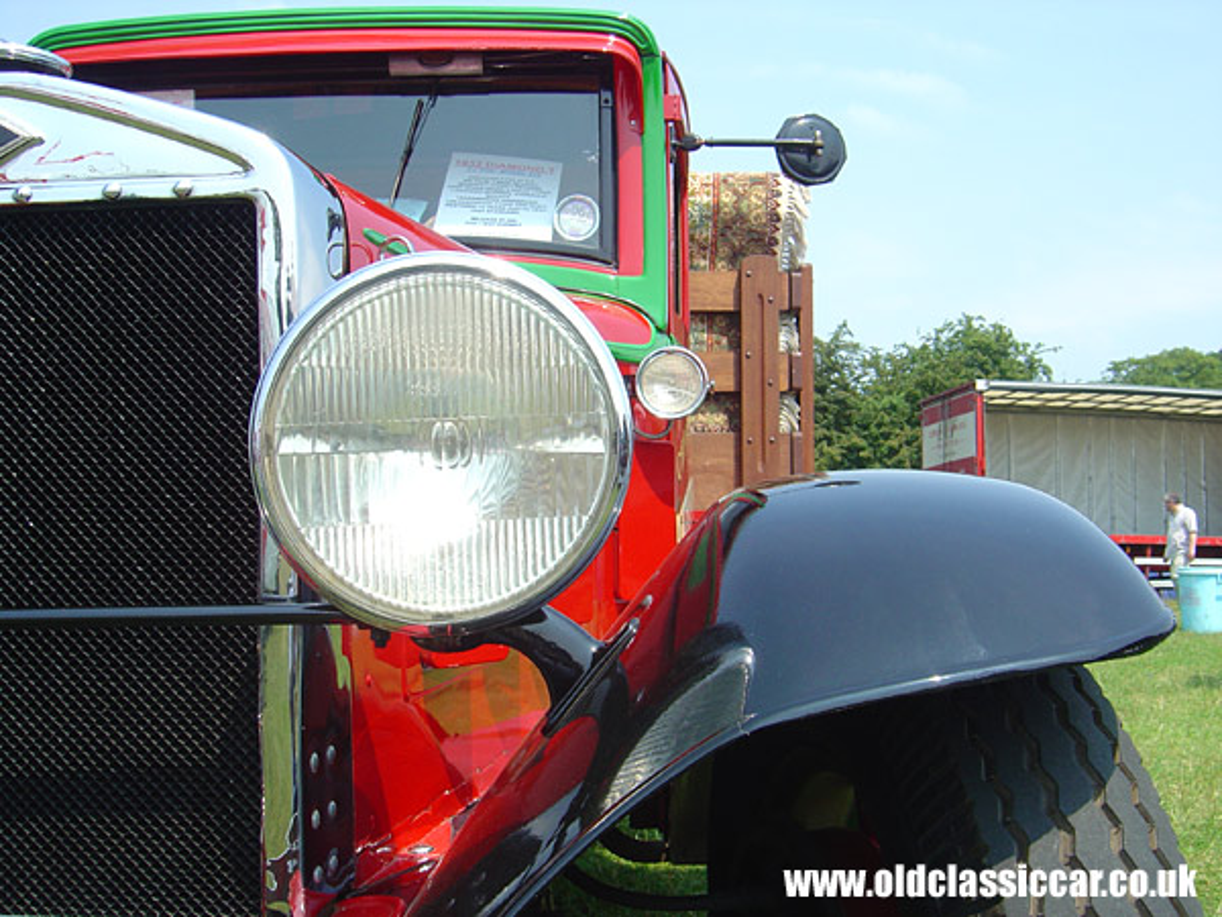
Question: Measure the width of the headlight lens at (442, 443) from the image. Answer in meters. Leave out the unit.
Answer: 0.28

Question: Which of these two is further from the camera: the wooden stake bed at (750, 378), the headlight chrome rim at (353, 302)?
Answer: wooden stake bed

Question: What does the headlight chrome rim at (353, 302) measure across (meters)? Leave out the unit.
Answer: 0.28

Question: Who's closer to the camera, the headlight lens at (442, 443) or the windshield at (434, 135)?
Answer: headlight lens

